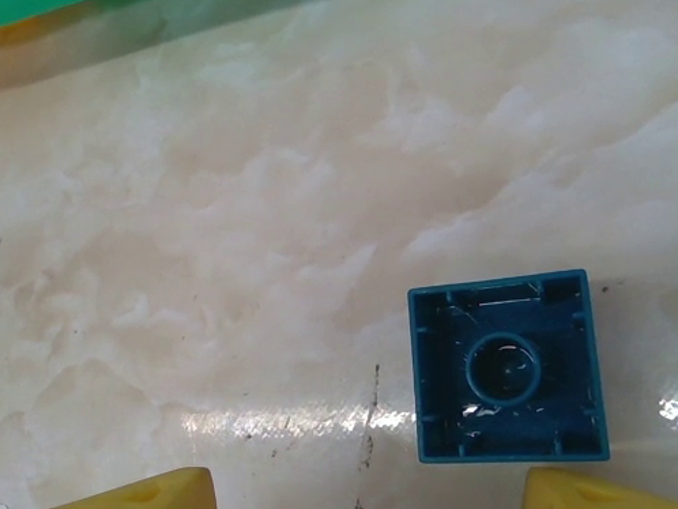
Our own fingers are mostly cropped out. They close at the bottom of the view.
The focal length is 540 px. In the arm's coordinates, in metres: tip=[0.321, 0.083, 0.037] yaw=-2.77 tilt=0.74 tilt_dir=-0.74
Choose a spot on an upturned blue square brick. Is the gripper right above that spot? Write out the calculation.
Upturned blue square brick: at (507, 366)
Where the gripper would land: (414, 475)
Error right in the image ≈ 0.023 m
Error up in the image ≈ 0.022 m
Image right, in the arm's axes = (cos(yaw), sin(yaw)) = (cos(-2.77), sin(-2.77)) = (-0.932, -0.363)
Image up, in the arm's axes = (-sin(yaw), cos(yaw)) = (0.363, -0.932)
Move = error right · image right + error up · image up = 0.023 · (-0.932, -0.363) + 0.022 · (0.363, -0.932) = (-0.013, -0.029) m
Target = tip + move = (0.321, 0.083) + (-0.013, -0.029) = (0.308, 0.054) m
Distance to move = √((-0.013)² + (-0.029)²) = 0.032 m
Lined up (within 0.02 m)? 0.032 ≥ 0.02, so no
